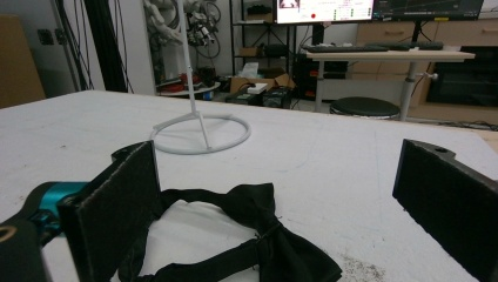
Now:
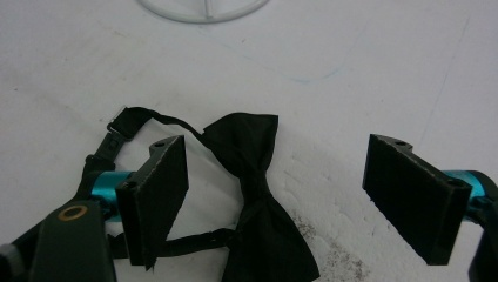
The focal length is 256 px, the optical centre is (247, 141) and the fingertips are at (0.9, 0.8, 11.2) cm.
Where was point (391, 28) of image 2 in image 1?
[331, 140]
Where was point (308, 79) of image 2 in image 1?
[286, 169]
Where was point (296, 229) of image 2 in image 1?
[310, 244]
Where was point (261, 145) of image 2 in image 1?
[264, 195]
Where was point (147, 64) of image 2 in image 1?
[167, 176]
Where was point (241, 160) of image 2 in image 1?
[252, 204]
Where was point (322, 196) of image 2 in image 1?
[323, 230]
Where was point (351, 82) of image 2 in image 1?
[317, 167]
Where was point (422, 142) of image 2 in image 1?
[380, 189]
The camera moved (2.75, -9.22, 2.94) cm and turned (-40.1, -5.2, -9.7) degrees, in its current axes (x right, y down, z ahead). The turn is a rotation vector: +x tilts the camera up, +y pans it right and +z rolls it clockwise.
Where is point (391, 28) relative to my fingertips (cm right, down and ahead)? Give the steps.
Same point in image 1: (331, 140)
Lens distortion: small
Corrected for the turn = (331, 140) rotated by (40.1, 5.2, 9.7) degrees = (405, -55)
Shift in y = -55 − 28 = -83 px
Pixels from centre = -55 − 141 = -196 px
Depth = (focal length × move down − pixels from centre × move ahead) / shift = (256 × (-9.22) − (-196) × 2.94) / (-83) = (-2360.32 − (-576.24)) / (-83) = -1784.08 / (-83) = 21.5 cm
Right of the camera ≈ 12.3 cm
Down from the camera ≈ -9.5 cm
From the fingertips = (right, down, depth) − fingertips = (12.3, -9.5, 21.5) − (0.9, 0.8, 11.2) = (11.4, -10.3, 10.3) cm
Is that point where the fingertips would close? no
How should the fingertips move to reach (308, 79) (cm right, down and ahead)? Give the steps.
Same point in image 1: (286, 169)
Lens distortion: small
Corrected for the turn = (286, 169) rotated by (40.1, 5.2, 9.7) degrees = (332, -20)
Shift in y = -20 − 79 = -99 px
Pixels from centre = -20 − 141 = -161 px
Depth = (focal length × move down − pixels from centre × move ahead) / shift = (256 × (-9.22) − (-161) × 2.94) / (-99) = (-2360.32 − (-473.34)) / (-99) = -1886.98 / (-99) = 19.1 cm
Right of the camera = (x − centre x) × depth / focal length = (308 − 247) × 19.1 / 256 = 4.6 cm
Down from the camera = (y − centre y) × depth / focal length = (79 − 141) × 19.1 / 256 = -4.6 cm
From the fingertips = (right, down, depth) − fingertips = (4.6, -4.6, 19.1) − (0.9, 0.8, 11.2) = (3.7, -5.4, 7.9) cm
Is that point where the fingertips would close? no
